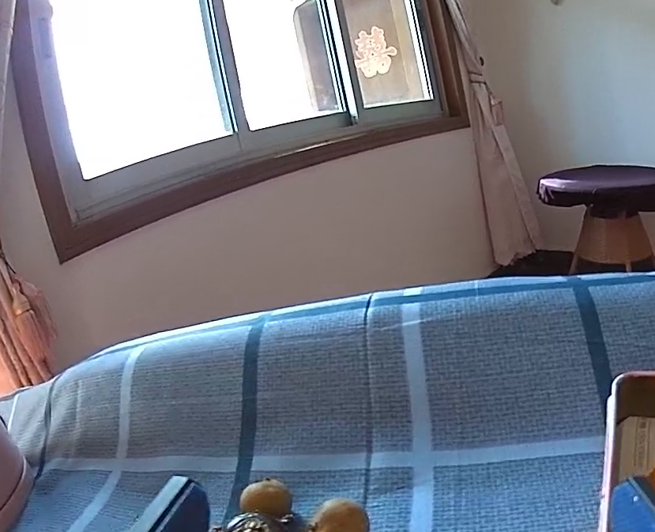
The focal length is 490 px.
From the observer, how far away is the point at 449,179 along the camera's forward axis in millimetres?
2053

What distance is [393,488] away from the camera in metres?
0.22

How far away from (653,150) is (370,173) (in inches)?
55.12

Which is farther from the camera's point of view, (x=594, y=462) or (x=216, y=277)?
(x=216, y=277)

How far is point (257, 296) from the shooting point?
1368 mm

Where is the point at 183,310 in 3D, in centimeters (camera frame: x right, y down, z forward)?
(-37.0, 10.3, 120.2)

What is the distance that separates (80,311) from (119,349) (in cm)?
75.3

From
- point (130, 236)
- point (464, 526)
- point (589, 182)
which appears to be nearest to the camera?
point (464, 526)

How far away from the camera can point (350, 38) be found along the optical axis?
5.739 ft

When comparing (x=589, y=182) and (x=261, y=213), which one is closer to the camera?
(x=261, y=213)

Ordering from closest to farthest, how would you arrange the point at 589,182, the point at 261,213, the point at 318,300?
1. the point at 261,213
2. the point at 318,300
3. the point at 589,182

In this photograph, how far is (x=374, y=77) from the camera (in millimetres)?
1889

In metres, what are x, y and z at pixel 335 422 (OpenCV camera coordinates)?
(0.003, 0.088, 0.263)

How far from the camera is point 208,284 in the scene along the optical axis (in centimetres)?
125.4

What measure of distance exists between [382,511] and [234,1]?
157.4cm

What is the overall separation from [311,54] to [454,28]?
0.82m

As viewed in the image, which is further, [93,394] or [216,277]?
[216,277]

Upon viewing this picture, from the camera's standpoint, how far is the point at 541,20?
201.6cm

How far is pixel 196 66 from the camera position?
1314mm

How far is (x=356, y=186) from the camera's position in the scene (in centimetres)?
165.7

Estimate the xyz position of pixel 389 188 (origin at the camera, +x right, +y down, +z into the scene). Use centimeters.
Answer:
(22.5, -28.9, 177.5)

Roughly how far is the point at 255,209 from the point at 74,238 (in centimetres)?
52.9

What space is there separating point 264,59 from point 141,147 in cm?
53.5
